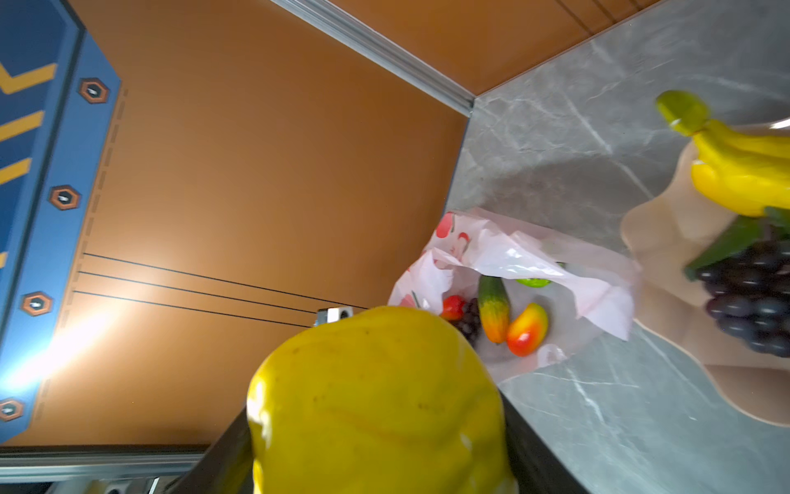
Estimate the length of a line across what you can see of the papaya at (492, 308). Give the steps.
Actual size ≈ 5.2 cm
Opposite edges: (479, 310), (509, 307)
Size in the image = √((509 - 479)² + (310 - 307)²) = 30 px
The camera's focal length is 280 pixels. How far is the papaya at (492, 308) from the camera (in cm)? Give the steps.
Distance from the camera = focal length × actual size / size in the image = 280 × 5.2 / 30 = 48.5 cm
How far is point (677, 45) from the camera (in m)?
0.378
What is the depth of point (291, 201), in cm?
68.2
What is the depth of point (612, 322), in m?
0.255
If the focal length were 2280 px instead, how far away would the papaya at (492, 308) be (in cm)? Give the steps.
Distance from the camera = focal length × actual size / size in the image = 2280 × 5.2 / 30 = 395.2 cm
